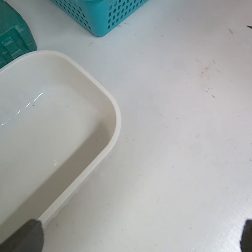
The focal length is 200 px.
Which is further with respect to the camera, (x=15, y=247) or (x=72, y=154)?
(x=72, y=154)

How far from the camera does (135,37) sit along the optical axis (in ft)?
1.166

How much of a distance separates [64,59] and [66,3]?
0.441ft

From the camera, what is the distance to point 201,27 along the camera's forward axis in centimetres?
36.4

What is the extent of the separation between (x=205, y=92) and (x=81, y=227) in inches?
9.75

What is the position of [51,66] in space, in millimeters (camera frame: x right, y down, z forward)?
(-98, -75, 277)

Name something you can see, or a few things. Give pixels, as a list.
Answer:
- white tub [103,110]

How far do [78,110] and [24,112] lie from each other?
0.245 ft

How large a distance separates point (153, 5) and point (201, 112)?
230mm

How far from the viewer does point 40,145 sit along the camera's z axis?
285 mm

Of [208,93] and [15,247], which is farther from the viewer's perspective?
[208,93]

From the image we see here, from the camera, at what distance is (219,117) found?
296 mm

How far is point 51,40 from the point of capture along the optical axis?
35.4cm

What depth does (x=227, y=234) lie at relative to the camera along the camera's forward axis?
0.242m

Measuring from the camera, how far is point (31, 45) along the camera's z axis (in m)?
0.324

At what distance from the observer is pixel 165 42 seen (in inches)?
13.82

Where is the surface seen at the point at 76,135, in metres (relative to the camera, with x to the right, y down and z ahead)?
(-0.066, 0.011, 0.289)

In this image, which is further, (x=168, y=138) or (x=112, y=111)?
(x=168, y=138)
